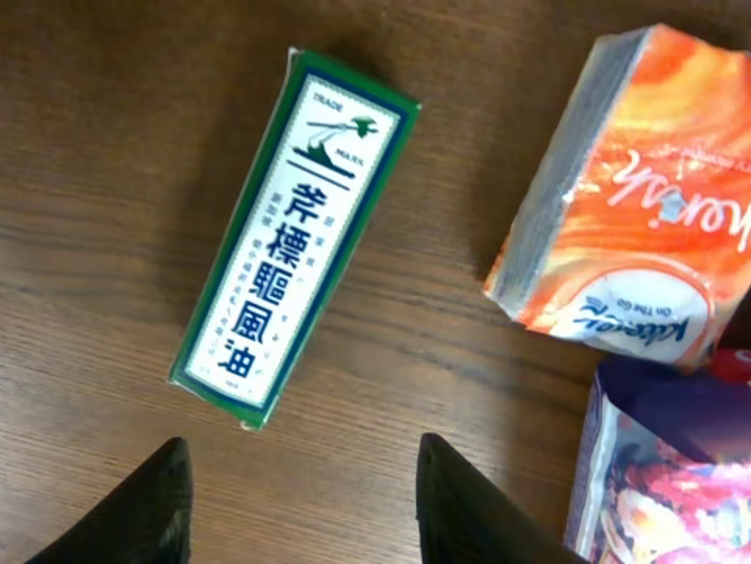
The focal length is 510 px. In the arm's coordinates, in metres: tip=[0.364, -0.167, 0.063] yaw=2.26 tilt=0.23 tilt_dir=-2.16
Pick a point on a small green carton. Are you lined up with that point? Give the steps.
Small green carton: at (343, 118)
Going straight down, the gripper lands at: (320, 338)
Offset right in the image ~ 0.006 m
Offset up in the image ~ 0.065 m
Image right, in the arm's axes = (cos(yaw), sin(yaw)) = (cos(2.26), sin(2.26)) = (-0.636, 0.772)
Image up, in the arm's axes = (-sin(yaw), cos(yaw)) = (-0.772, -0.636)
Move = offset right * image right + offset up * image up = 0.006 * (-0.636, 0.772) + 0.065 * (-0.772, -0.636) = (-0.054, -0.037) m
Goal = tip + move = (0.364, -0.167) + (-0.054, -0.037) = (0.310, -0.204) m
Length of the move = sqrt((-0.054)**2 + (-0.037)**2) = 0.065 m
Lined up (within 0.02 m)? 0.065 >= 0.02, so no
